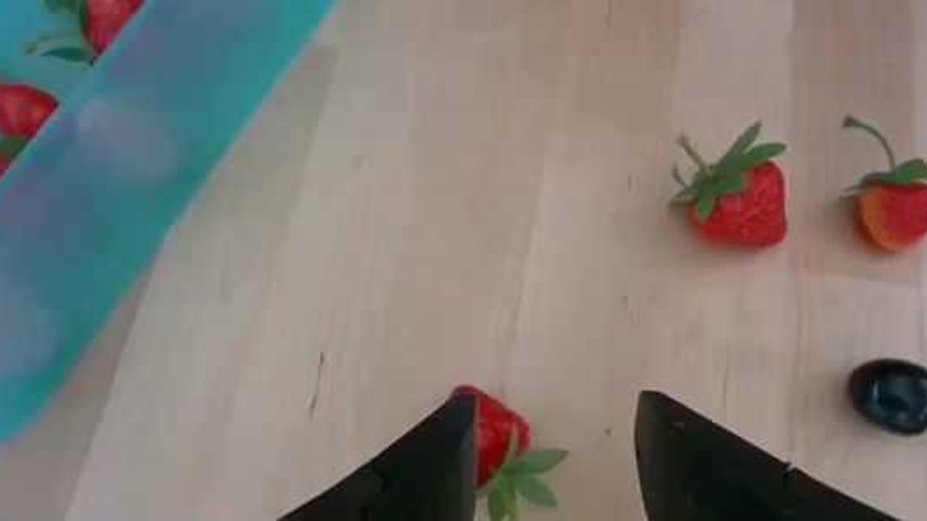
The three-part move needed to put the fingertips on the thin green stem at 852,122 is 13 cm to the right, 5 cm up and 14 cm forward.
The up/down offset of the red strawberry at 736,187 from the tool axis, in the gripper frame, is 3 cm up.
The teal tupperware lies roughly 17 cm from the fingertips.
The lateral shift required before the jaws line up with the red strawberry at 736,187 is 7 cm to the right.
In the gripper's forward direction, the gap from the tips to the red strawberry at 736,187 measures 10 cm.
